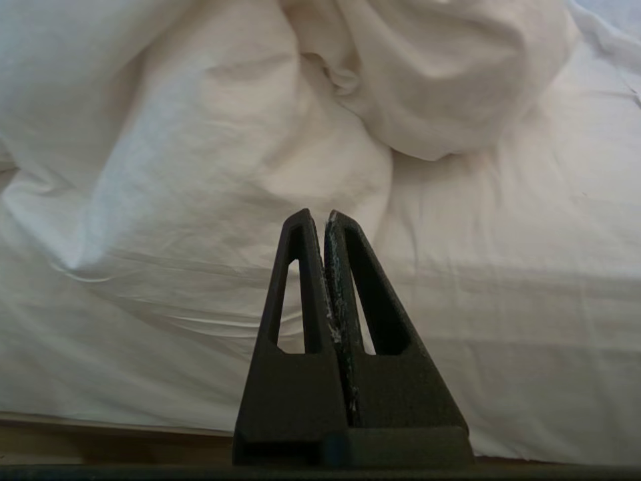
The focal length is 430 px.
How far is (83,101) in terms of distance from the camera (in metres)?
0.249

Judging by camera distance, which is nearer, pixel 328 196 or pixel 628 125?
pixel 328 196

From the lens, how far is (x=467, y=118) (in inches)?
11.63

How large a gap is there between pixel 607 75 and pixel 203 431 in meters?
0.548

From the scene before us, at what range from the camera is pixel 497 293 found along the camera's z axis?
12.70 inches

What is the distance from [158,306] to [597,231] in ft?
1.051

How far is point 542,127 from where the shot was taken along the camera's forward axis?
0.388 metres

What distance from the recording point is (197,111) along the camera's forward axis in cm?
21.9

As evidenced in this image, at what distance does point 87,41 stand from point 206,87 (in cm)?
7.5

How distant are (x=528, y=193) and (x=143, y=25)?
0.290 meters

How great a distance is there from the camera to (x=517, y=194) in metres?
0.341

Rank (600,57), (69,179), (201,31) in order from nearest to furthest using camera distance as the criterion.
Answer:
(201,31) < (69,179) < (600,57)

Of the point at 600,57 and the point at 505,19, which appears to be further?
the point at 600,57

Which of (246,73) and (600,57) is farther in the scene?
(600,57)

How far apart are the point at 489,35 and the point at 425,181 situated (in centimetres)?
11.3

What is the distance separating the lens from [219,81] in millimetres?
216

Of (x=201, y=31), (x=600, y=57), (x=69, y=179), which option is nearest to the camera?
(x=201, y=31)

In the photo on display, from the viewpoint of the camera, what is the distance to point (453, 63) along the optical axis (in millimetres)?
257

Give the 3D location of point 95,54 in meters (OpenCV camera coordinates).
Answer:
(-0.122, -0.101, 0.228)

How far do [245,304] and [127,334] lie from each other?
143 millimetres

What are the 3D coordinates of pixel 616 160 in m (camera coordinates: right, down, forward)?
(0.245, -0.066, 0.374)

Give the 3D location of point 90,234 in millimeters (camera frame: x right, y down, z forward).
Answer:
(-145, -4, 265)

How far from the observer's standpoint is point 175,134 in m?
0.225
